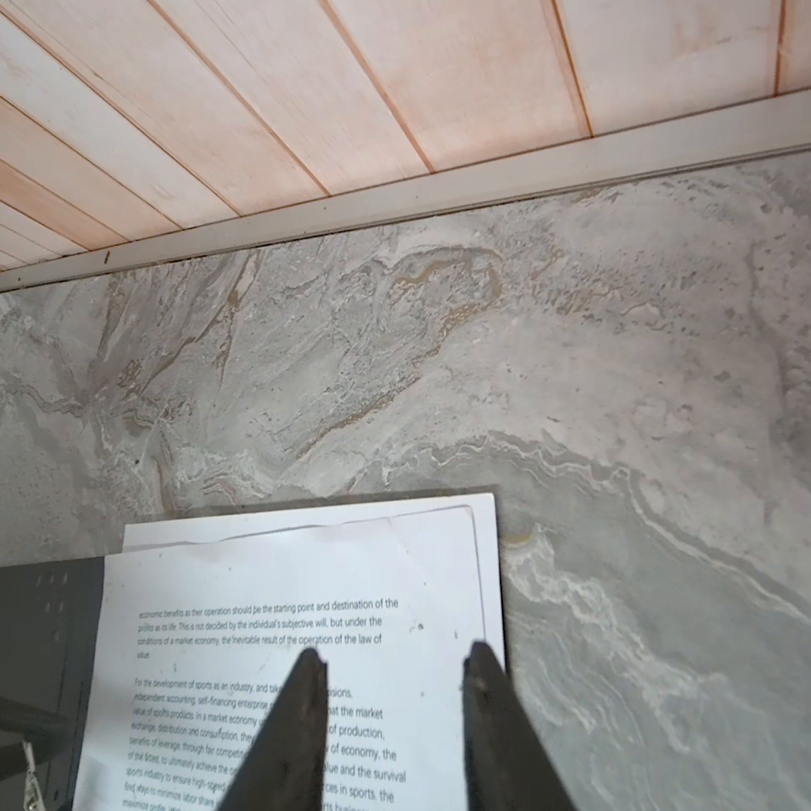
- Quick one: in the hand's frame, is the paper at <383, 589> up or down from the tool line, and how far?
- The up/down offset of the paper at <383, 589> from the tool axis, in the gripper's frame, is 66 mm down.
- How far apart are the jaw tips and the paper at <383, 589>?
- Straight-line range from the fingertips to the paper at <383, 589>: 103 mm.
